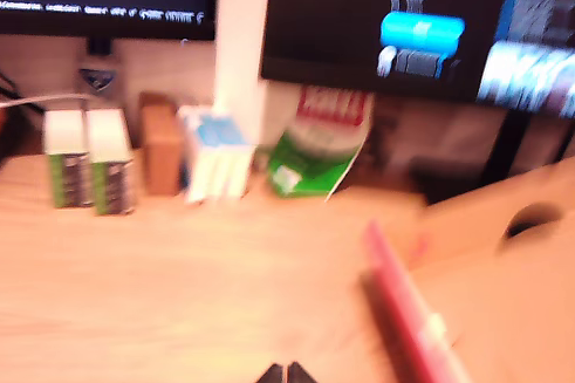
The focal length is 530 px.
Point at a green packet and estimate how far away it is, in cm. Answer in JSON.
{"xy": [317, 150], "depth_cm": 55.5}
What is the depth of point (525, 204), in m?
0.414
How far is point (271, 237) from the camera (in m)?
0.524
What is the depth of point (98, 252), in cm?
44.6
